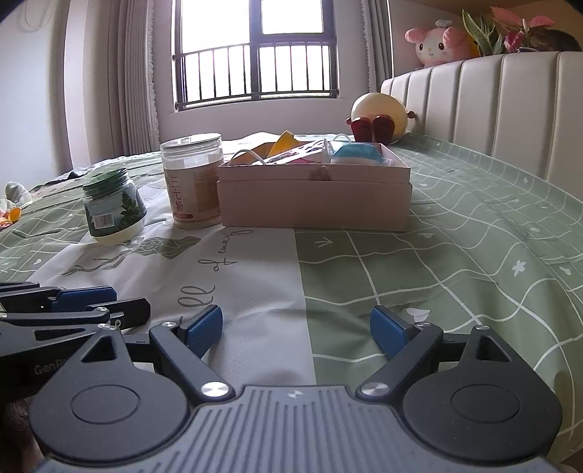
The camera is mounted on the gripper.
the surface at x=263, y=370 camera depth: 121mm.
distance the green-lidded jar at x=112, y=207 to the pink cardboard box at x=313, y=203: 229mm.
real distance the round cream plush at x=379, y=112 to the pink plush at x=441, y=41: 655mm.
the surface at x=179, y=172 / the surface at x=112, y=141 distance: 2383mm.
viewer distance to the green-lidded jar at x=112, y=207: 262mm.
dist the surface at x=312, y=120 to the surface at x=263, y=370: 2236mm.
the surface at x=477, y=237 observed depth: 214mm.
the surface at x=277, y=356 to the surface at x=137, y=294 dist: 122mm.
